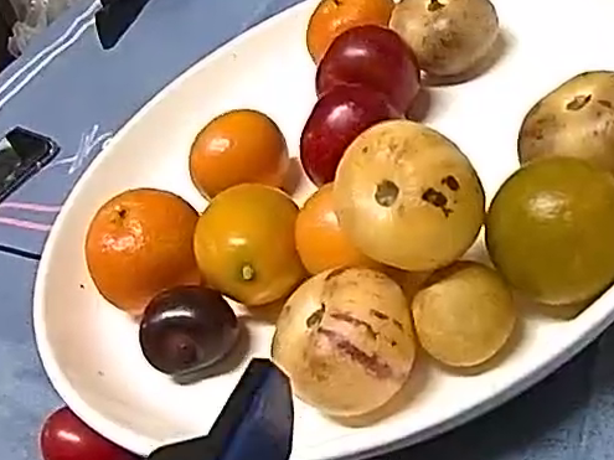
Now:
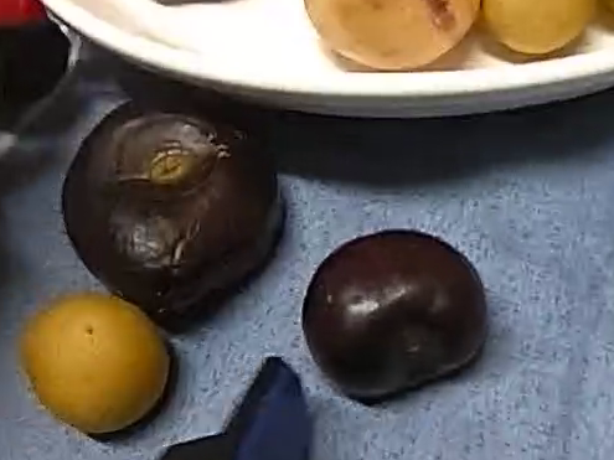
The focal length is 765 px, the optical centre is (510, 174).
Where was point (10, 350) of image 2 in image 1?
out of view
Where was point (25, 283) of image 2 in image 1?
out of view
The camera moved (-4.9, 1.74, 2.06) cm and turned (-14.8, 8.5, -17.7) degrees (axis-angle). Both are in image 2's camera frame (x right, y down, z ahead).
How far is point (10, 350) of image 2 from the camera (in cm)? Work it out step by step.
Match in image 1: out of view, so can't triangulate
Estimated depth ~ 12.9 cm
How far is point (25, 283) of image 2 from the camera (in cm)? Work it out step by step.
Match in image 1: out of view, so can't triangulate
Estimated depth ~ 13.8 cm
